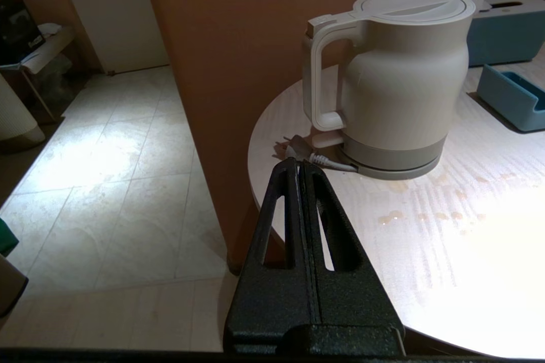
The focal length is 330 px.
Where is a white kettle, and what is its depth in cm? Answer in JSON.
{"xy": [403, 67], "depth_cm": 34.5}
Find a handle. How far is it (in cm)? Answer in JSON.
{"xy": [331, 28], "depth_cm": 34.2}
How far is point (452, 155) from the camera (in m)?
0.463
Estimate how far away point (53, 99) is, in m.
2.421
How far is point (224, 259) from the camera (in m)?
1.336
